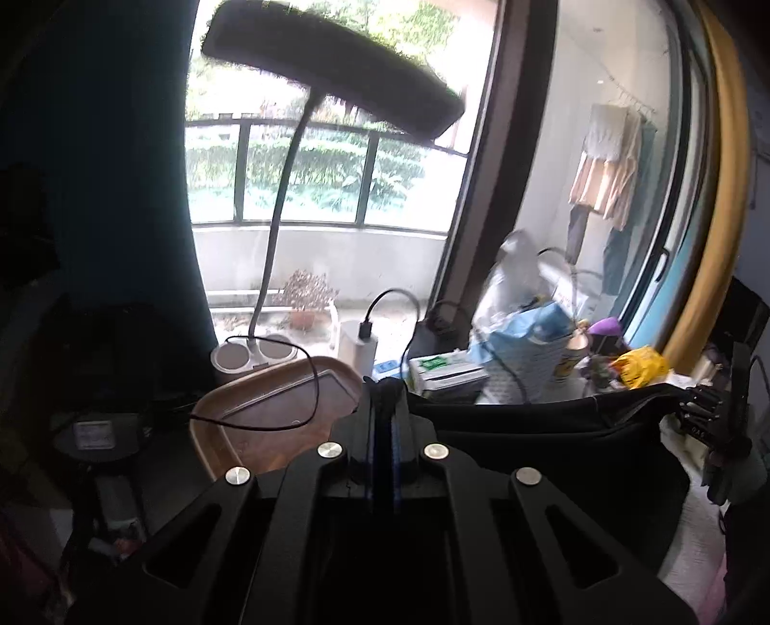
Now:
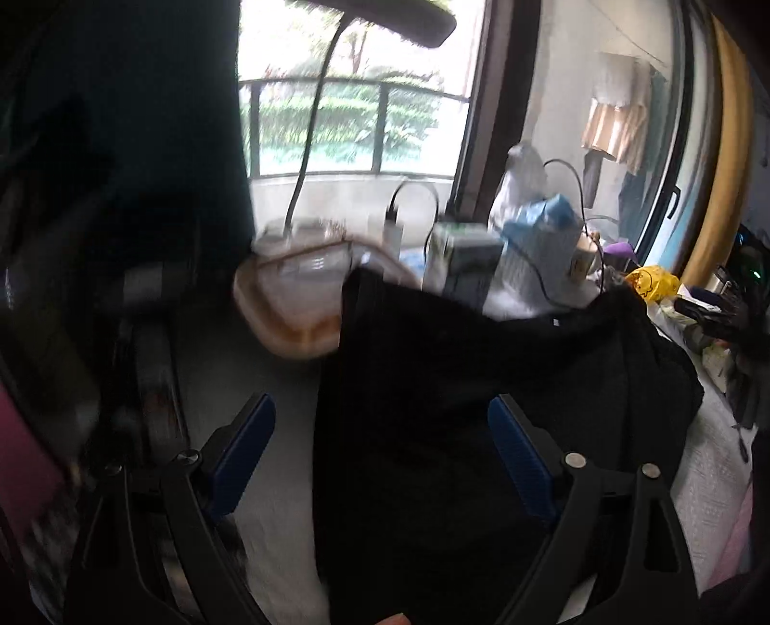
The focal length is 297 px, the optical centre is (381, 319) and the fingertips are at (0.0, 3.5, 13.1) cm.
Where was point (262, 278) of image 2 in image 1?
[223, 415]
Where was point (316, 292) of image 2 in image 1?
[279, 437]
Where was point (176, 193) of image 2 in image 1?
[128, 302]
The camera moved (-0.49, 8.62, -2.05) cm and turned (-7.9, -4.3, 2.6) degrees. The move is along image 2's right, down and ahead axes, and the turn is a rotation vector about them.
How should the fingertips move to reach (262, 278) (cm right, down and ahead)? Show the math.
In image 1: (223, 415)
Lens distortion: too large to triangulate
Estimated depth: about 23.3 cm
Right of the camera: about -10.0 cm
Down from the camera: about -3.4 cm
Offset = (right, down, depth) - fingertips = (-10.0, -3.4, 23.3) - (0.0, 3.5, 13.1) = (-10.0, -6.9, 10.2) cm
Between the fingers? no
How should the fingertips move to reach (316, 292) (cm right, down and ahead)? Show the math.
In image 1: (279, 437)
Lens distortion: too large to triangulate
Estimated depth: about 23.9 cm
Right of the camera: about -5.4 cm
Down from the camera: about -2.3 cm
Offset = (right, down, depth) - fingertips = (-5.4, -2.3, 23.9) - (0.0, 3.5, 13.1) = (-5.4, -5.8, 10.8) cm
Between the fingers? no
